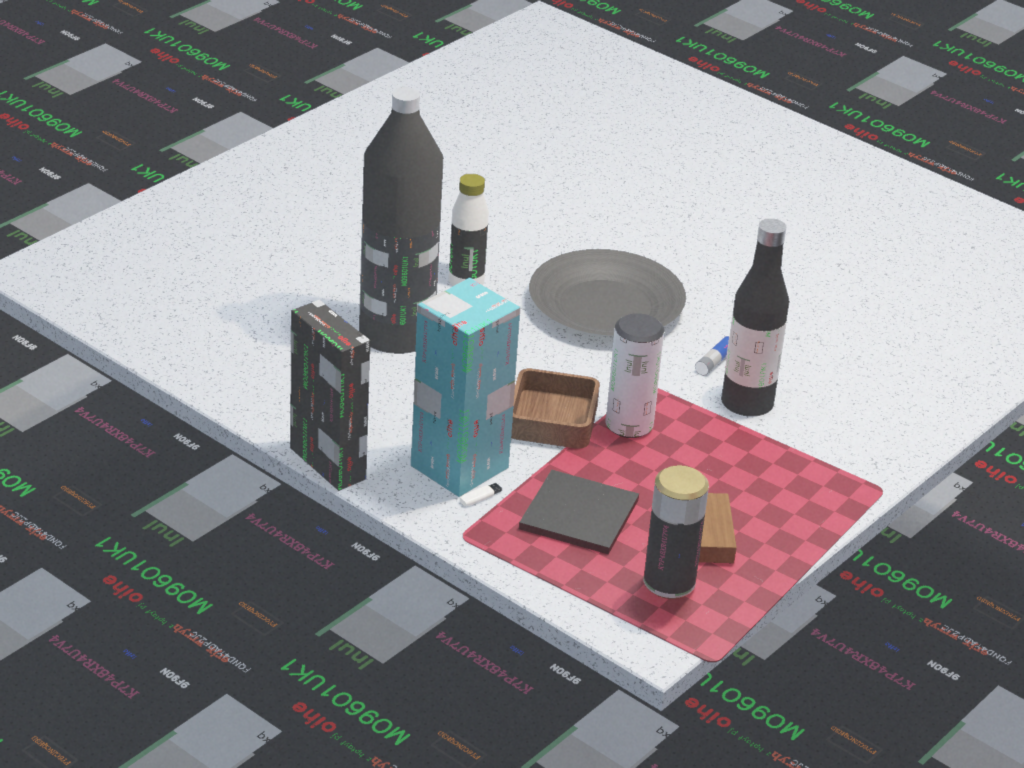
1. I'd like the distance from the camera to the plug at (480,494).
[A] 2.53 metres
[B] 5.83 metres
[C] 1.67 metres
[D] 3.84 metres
[A] 2.53 metres
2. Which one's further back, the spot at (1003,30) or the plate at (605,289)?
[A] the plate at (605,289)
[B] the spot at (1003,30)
[B] the spot at (1003,30)
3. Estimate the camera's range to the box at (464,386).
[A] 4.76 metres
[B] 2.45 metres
[B] 2.45 metres
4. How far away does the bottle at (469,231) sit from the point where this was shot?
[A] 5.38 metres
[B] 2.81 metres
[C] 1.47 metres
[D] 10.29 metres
[B] 2.81 metres
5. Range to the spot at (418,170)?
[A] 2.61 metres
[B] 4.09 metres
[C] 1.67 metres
[A] 2.61 metres
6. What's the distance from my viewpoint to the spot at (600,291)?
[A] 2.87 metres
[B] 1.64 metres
[A] 2.87 metres
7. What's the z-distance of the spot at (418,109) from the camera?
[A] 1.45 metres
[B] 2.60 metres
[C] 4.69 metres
[B] 2.60 metres
